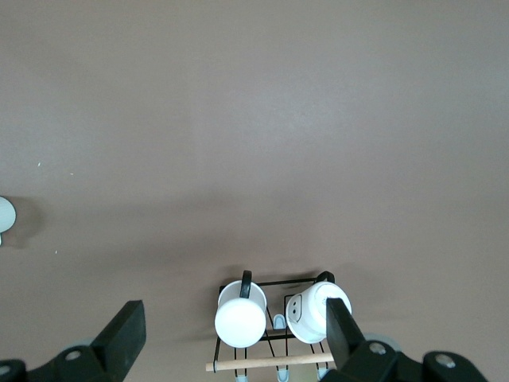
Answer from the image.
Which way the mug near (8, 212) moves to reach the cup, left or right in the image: right.
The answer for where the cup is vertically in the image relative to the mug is down.
